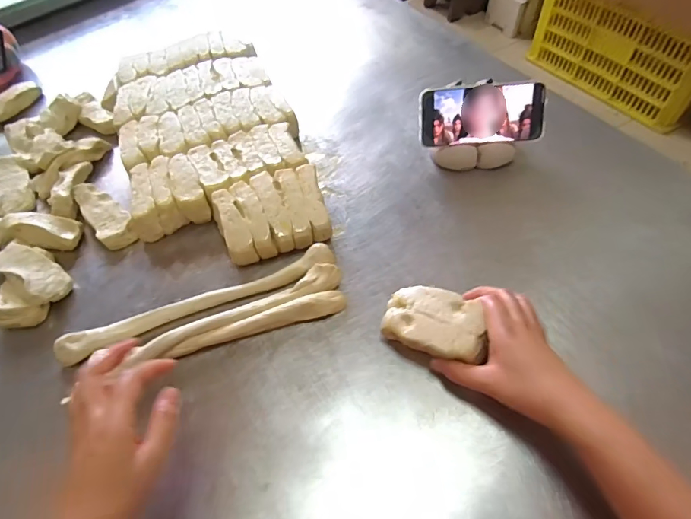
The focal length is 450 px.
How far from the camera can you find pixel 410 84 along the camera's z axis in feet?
2.36

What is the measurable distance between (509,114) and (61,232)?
593mm

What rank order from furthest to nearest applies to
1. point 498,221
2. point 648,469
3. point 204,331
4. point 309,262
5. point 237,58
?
1. point 237,58
2. point 498,221
3. point 309,262
4. point 204,331
5. point 648,469

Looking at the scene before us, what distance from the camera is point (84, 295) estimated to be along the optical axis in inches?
20.52

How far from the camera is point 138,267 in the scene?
0.54 m

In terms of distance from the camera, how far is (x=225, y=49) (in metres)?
0.74

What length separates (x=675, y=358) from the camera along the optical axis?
479mm

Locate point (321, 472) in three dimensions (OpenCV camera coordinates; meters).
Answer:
(-0.024, 0.192, 0.416)

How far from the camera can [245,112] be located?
24.95 inches

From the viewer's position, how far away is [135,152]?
59.7 cm

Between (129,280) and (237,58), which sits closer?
(129,280)

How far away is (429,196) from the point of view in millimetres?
595

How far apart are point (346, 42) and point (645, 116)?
140.0 centimetres

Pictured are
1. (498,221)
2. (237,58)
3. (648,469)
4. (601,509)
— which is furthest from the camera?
(237,58)

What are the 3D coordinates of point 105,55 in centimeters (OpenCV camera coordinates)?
(-49.0, -41.4, 86.9)

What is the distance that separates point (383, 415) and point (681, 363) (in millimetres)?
301

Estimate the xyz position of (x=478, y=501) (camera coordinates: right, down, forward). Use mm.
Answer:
(111, 205, 402)

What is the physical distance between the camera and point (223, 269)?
0.54m

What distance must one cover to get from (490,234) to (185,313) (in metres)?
0.37

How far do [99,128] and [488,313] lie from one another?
62.4 centimetres

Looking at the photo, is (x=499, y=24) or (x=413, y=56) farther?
(x=499, y=24)

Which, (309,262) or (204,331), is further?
(309,262)

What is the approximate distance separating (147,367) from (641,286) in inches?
20.17
